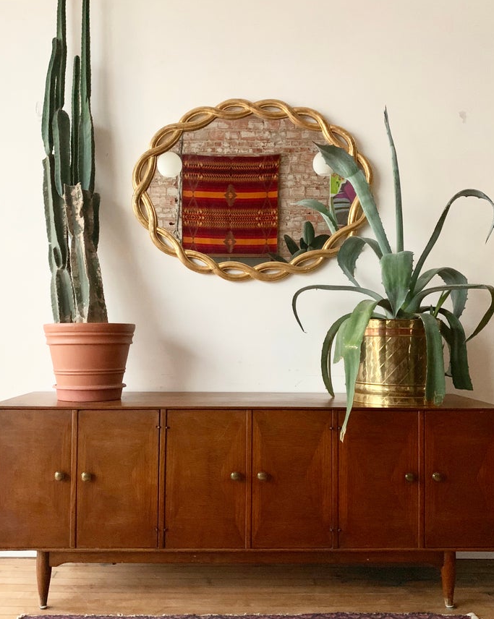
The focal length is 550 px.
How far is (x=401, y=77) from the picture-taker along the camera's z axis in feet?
7.60

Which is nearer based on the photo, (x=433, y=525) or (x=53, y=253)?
(x=433, y=525)

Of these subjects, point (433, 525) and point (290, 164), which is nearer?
point (433, 525)

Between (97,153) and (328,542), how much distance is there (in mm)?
1752

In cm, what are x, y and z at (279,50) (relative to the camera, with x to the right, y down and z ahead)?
(14, -108, 231)

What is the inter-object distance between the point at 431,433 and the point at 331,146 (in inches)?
39.5

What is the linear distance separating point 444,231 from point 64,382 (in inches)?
63.5

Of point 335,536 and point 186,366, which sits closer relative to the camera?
point 335,536

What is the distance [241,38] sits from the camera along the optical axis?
2316mm

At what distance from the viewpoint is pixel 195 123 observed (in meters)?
2.26

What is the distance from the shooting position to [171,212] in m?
2.25

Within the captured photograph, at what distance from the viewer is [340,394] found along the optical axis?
2.17 metres

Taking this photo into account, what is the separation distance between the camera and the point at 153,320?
226cm

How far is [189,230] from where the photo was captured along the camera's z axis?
7.37ft

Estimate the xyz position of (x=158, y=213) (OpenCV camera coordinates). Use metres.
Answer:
(-0.37, -0.39, 2.25)

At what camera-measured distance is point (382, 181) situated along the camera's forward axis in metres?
2.29

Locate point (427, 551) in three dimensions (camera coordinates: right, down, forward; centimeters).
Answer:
(59, 79, 176)

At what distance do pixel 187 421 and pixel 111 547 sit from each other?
47cm

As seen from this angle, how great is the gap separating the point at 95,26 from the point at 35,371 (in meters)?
1.45

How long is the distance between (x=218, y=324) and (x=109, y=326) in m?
0.52

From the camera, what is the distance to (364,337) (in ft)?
6.15
